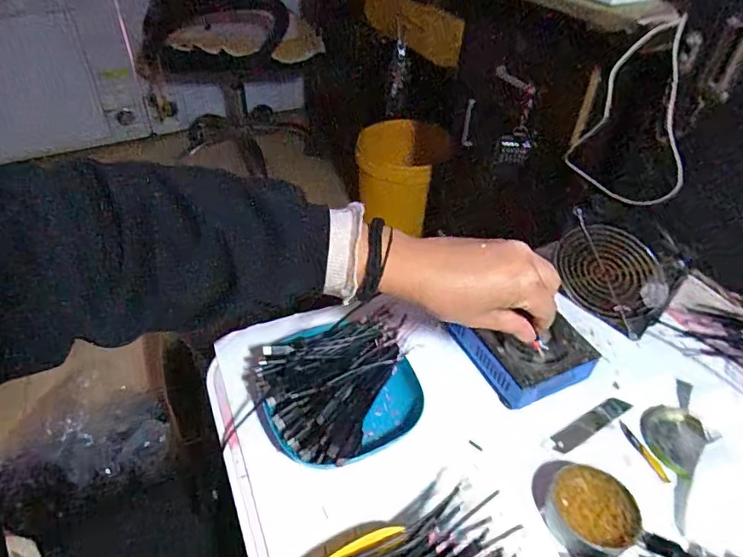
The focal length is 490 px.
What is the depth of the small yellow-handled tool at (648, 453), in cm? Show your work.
Edges: (619, 422), (670, 482)
Real span across the view ≈ 7.0 cm
Span in pixels = √((670 - 619)² + (482 - 422)²) = 79 px
Distance from the camera = focal length · real span / span in pixels = 490 · 7.0 / 79 = 43.4 cm
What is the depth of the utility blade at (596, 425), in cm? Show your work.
Edges: (553, 450), (626, 401)
Real span across the view ≈ 8.2 cm
Span in pixels = √((626 - 553)² + (450 - 401)²) = 88 px
Distance from the camera = focal length · real span / span in pixels = 490 · 8.2 / 88 = 45.7 cm
